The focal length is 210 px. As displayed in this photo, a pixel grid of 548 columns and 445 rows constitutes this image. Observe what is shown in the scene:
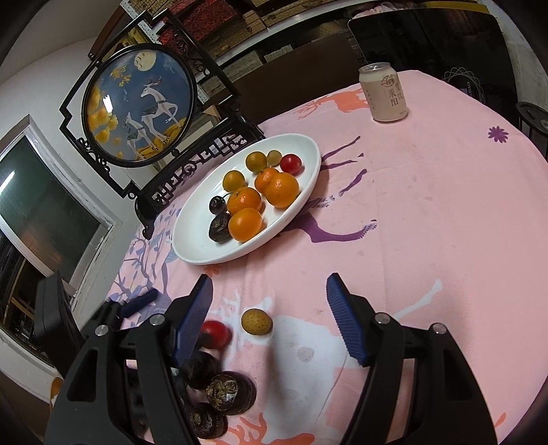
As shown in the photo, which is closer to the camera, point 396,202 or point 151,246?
point 396,202

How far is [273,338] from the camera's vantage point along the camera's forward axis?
0.528 feet

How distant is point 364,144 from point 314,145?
73 mm

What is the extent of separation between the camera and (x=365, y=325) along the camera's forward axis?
73 millimetres

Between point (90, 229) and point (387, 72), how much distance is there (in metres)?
1.60

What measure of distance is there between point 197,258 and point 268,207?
113 millimetres

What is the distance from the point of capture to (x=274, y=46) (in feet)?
2.68

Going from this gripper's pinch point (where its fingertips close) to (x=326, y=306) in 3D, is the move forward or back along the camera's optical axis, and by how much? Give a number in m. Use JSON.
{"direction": "forward", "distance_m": 0.028}

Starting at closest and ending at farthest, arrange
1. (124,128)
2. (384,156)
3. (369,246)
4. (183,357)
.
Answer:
(183,357) < (369,246) < (384,156) < (124,128)

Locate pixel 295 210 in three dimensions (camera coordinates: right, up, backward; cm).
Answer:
(2.4, 1.3, -21.0)

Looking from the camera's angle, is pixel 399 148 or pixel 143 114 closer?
pixel 399 148

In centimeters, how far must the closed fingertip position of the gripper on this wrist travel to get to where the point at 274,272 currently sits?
7.9

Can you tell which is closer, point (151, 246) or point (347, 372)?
point (347, 372)

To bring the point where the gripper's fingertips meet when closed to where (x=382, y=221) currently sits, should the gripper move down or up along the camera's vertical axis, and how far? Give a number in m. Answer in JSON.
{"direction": "up", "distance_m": 0.038}

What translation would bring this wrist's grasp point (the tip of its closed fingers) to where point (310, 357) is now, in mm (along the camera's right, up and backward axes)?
(29, -65, -5)

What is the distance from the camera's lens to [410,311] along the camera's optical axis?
11.5 cm

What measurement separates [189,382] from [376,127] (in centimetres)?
39.9

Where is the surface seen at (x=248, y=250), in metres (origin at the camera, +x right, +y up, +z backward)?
(-0.023, -0.028, -0.212)

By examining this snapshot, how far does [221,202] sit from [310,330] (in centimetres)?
22.8

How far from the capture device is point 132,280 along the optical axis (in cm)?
39.5

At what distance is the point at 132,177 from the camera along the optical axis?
121.4 centimetres

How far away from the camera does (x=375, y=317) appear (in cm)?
7.5

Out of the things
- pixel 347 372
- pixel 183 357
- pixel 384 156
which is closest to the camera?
pixel 183 357

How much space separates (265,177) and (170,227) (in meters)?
0.26

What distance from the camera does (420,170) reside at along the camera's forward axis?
0.18 meters

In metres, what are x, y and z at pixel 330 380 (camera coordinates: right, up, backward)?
(0.042, -0.111, -0.114)

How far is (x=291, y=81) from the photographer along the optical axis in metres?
0.88
